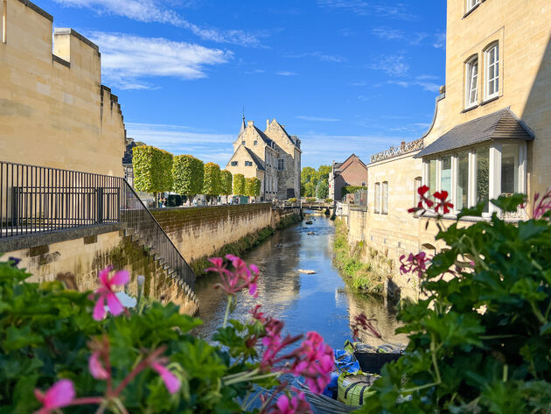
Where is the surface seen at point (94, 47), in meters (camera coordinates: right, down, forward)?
(-5.58, -4.89, 12.86)

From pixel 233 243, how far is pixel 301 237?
12.4m

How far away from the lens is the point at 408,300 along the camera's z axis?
2.23m

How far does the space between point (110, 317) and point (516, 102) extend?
33.7 feet

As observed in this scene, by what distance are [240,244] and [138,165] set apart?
39.7 ft

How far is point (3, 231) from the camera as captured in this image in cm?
830

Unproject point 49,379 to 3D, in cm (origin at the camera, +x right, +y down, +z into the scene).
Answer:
(-69, 53, 128)

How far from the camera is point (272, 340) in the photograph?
1582 millimetres

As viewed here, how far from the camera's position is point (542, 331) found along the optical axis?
153 cm

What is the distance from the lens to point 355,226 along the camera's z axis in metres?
26.0

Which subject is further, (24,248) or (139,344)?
(24,248)

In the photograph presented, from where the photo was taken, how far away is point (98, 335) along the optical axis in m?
1.38

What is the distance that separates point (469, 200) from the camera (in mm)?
10273

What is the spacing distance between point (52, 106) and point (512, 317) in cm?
1188

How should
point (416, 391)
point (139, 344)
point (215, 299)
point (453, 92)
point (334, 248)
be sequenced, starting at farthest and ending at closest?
point (334, 248) → point (215, 299) → point (453, 92) → point (416, 391) → point (139, 344)

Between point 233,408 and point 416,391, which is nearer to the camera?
point 233,408

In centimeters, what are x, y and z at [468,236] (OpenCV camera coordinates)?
(94, 14, 204)

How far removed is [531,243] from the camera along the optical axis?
5.97 ft

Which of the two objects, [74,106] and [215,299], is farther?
[215,299]

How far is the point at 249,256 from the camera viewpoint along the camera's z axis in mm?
30172

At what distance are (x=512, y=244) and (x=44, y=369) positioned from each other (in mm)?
1819

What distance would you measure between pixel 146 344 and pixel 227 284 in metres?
0.62

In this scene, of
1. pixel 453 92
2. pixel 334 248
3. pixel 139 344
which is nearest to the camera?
pixel 139 344
